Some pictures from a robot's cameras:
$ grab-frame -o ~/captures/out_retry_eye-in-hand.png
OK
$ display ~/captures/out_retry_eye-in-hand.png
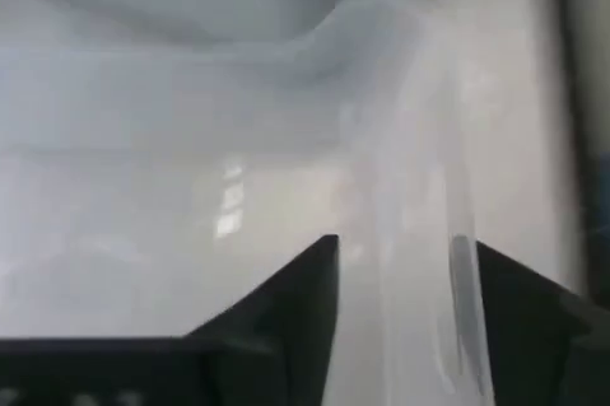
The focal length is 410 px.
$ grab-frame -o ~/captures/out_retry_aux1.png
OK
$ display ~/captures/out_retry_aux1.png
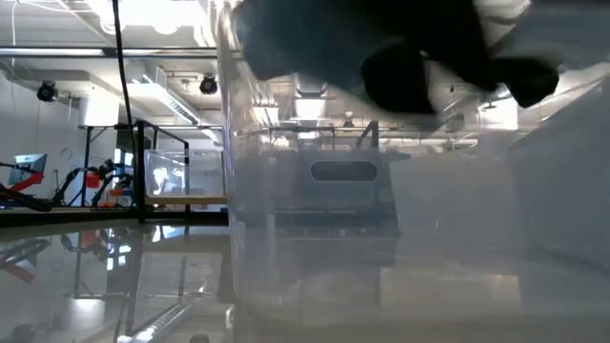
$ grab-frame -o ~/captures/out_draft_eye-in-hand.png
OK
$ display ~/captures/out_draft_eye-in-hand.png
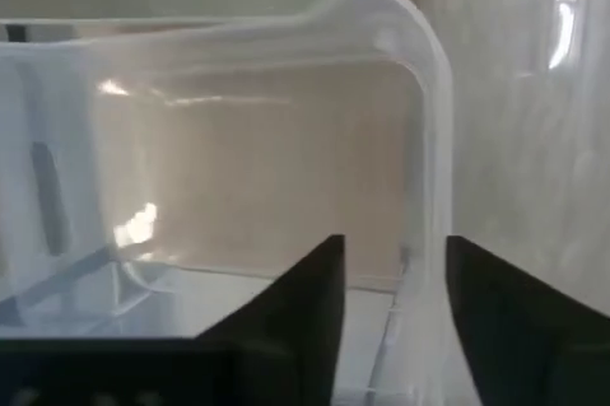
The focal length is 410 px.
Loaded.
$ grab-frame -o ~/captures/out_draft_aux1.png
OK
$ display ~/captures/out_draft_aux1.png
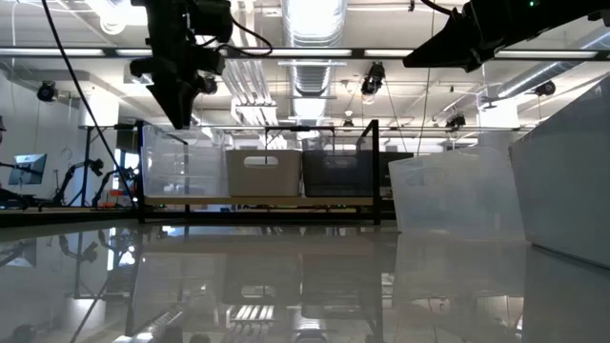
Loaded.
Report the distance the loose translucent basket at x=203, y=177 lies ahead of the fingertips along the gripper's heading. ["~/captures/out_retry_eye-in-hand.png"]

About 6.9cm along the axis.

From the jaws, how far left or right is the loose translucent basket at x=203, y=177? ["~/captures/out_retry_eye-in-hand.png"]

7.7cm to the left, more or less.

